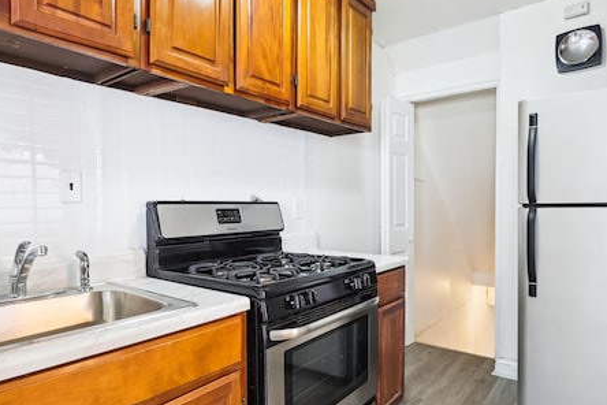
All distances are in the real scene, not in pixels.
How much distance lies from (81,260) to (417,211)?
329cm

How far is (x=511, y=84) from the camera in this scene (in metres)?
2.88

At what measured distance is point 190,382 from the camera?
1135mm

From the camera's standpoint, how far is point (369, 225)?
3272 mm

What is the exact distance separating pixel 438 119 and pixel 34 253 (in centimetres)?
361

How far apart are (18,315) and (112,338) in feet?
1.76

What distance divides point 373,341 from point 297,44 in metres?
1.45

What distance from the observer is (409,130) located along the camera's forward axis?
349cm

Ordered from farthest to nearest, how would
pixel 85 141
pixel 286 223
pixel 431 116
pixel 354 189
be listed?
1. pixel 431 116
2. pixel 354 189
3. pixel 286 223
4. pixel 85 141

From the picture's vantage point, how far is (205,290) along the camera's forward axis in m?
1.41

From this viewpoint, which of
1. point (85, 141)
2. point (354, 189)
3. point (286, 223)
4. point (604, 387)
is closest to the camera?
point (85, 141)

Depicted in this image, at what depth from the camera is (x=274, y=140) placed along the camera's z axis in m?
2.39

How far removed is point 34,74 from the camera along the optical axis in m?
1.43

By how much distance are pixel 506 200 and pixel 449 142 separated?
1.34 m

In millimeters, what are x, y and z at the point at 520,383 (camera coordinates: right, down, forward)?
(1103, 925, 2062)

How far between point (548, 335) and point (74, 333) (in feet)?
6.72

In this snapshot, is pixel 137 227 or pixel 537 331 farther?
pixel 537 331

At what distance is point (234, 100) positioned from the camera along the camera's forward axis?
187cm

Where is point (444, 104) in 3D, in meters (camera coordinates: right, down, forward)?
(1.30, -0.89, 3.81)

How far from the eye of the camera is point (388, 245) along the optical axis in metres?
3.16

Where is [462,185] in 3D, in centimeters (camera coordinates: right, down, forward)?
(168, -17, 434)

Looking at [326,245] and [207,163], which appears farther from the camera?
[326,245]

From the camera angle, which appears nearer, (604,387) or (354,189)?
(604,387)
